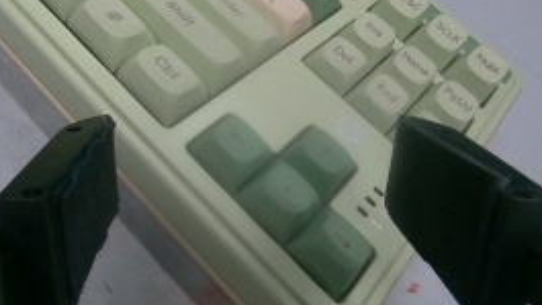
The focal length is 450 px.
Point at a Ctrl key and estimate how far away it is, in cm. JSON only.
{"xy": [156, 76], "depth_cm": 12.6}
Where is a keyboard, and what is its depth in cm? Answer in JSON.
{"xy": [201, 17], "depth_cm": 14.4}
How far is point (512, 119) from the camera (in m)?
0.22
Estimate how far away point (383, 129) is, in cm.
14.8
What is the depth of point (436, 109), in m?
0.15
